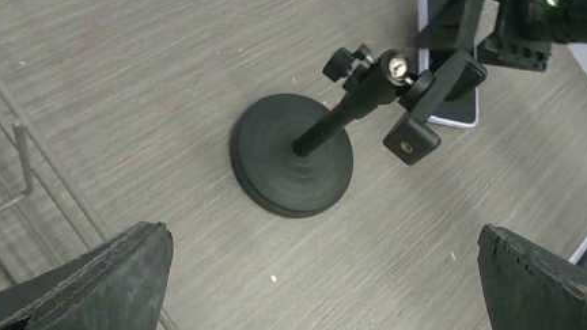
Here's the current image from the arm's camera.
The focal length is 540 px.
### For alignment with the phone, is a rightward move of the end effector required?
Yes.

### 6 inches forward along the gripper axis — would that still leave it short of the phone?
Yes.

